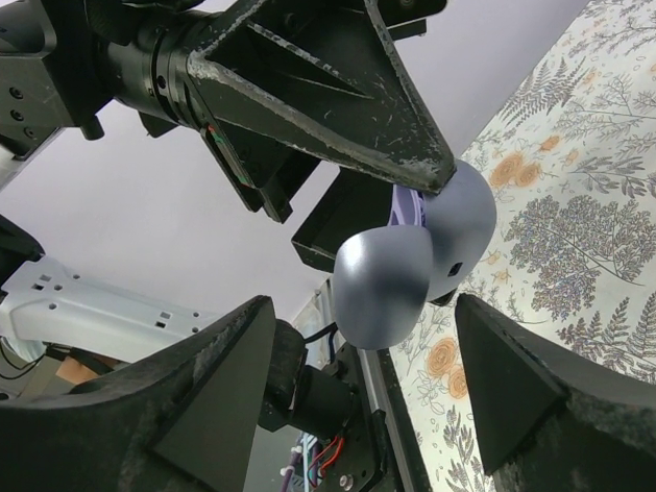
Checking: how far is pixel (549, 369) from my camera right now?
8 cm
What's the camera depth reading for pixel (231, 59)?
14 cm
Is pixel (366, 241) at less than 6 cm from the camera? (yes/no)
no
